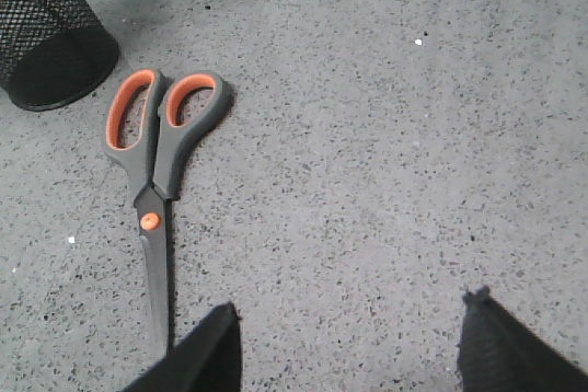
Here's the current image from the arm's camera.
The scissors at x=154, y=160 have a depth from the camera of 31.5 cm.
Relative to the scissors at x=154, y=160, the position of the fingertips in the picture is lower.
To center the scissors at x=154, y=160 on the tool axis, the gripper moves 11.5 cm left and 2.2 cm down.
